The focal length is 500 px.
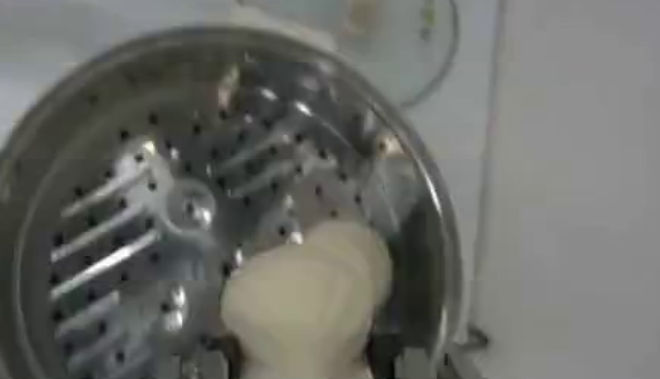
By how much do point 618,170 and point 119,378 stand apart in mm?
633

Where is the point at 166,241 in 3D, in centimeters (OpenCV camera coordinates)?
(-11.9, 3.8, 34.6)

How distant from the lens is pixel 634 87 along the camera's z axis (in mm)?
711

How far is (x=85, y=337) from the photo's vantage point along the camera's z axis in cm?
31.1

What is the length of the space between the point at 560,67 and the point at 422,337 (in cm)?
51.1

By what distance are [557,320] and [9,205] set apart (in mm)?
558

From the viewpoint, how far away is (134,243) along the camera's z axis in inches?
13.34

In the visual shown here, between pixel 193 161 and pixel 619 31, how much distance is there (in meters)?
0.648

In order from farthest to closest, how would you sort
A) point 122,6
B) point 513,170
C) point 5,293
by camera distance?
point 513,170 > point 122,6 > point 5,293

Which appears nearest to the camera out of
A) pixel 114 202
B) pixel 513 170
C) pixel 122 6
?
pixel 114 202

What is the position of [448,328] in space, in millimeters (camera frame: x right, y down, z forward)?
(73, 87, 312)

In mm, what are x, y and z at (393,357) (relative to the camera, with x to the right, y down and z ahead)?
(22, 59, 174)

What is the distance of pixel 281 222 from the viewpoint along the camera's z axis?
375 mm

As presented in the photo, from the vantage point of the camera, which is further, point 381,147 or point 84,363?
point 381,147

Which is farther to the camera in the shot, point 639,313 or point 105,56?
point 639,313

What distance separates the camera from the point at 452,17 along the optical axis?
2.191ft

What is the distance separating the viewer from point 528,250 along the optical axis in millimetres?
596

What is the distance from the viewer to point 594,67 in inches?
27.71

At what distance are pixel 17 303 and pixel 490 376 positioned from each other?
45.9cm

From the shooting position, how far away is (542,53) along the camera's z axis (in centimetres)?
68.9

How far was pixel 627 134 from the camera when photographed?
26.95 inches

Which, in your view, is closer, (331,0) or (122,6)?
(122,6)

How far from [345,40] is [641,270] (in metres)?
0.454
